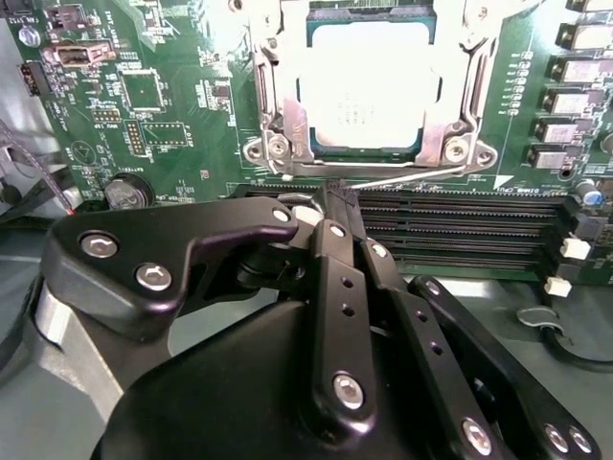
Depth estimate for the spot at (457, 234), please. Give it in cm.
Somewhere near 16.7 centimetres.
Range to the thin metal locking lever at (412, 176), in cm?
Approximately 15.4 centimetres.
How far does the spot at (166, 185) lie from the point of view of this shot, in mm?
181 millimetres from the camera.
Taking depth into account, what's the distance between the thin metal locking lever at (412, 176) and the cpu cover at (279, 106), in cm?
About 6.0 centimetres apart.
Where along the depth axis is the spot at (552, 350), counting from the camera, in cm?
It's 15.5 centimetres away.
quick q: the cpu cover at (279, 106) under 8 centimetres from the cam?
No
